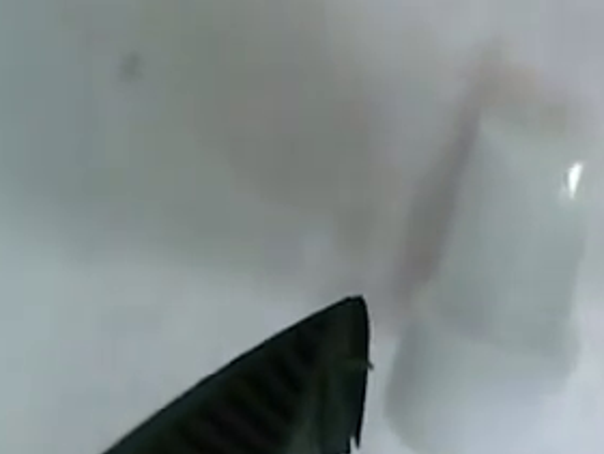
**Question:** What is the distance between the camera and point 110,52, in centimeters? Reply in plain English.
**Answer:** The range from the camera to point 110,52 is 13.6 cm.

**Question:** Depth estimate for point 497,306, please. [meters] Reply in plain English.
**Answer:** In this image, the depth of point 497,306 is roughly 0.143 m.

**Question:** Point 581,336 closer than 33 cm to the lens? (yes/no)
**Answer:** Yes.

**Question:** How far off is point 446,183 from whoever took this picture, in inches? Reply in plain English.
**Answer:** From the lens, point 446,183 is about 5.5 in away.

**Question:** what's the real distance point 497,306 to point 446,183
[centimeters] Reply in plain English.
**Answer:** Point 497,306 and point 446,183 are 2.0 cm apart.

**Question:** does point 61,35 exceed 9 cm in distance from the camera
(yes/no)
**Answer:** Yes.

